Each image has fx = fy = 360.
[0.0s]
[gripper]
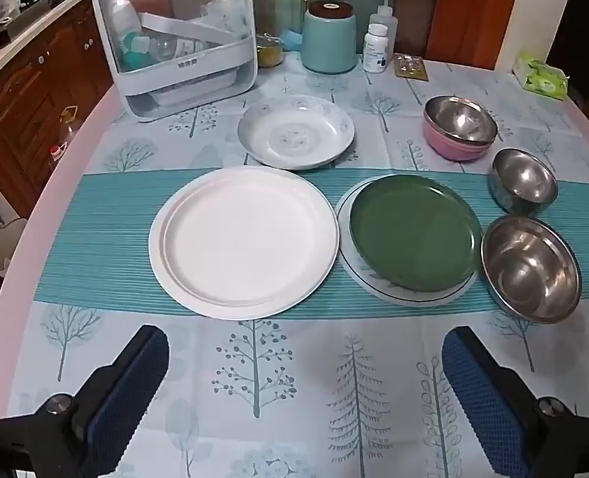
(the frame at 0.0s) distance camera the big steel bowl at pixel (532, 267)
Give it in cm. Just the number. 40.3
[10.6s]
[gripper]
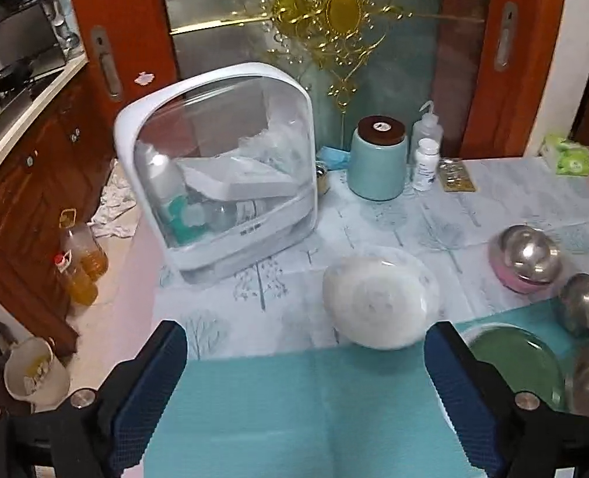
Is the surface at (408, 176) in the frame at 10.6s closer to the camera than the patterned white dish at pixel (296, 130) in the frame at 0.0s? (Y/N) N
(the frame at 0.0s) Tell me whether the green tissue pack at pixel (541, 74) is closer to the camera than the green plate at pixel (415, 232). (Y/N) N
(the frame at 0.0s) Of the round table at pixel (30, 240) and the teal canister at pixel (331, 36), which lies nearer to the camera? round table
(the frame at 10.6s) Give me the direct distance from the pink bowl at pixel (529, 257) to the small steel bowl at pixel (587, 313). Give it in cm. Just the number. 14.8
